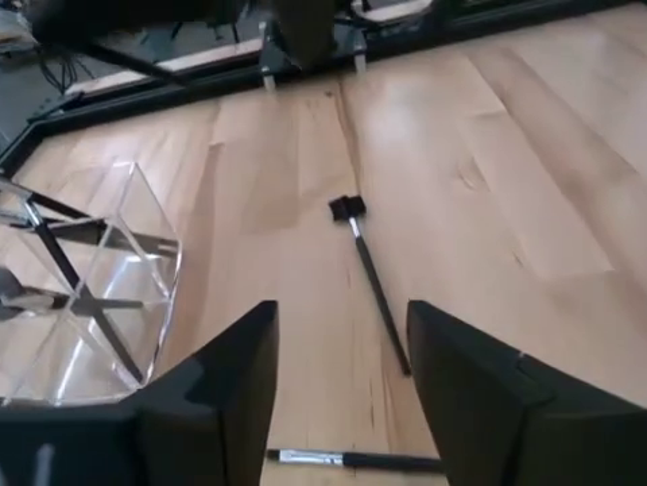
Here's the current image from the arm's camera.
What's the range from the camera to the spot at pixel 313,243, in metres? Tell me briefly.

Maybe 0.307 meters.

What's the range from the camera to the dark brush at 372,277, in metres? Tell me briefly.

Maybe 0.270 meters.

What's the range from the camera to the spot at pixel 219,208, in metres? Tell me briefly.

Maybe 0.359 meters.

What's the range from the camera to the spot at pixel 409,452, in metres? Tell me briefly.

Maybe 0.196 meters.

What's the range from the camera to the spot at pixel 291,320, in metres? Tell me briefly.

Maybe 0.262 meters.

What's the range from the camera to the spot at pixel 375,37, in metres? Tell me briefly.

Maybe 0.508 meters.

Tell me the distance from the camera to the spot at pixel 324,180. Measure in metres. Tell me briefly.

Close to 0.359 meters.

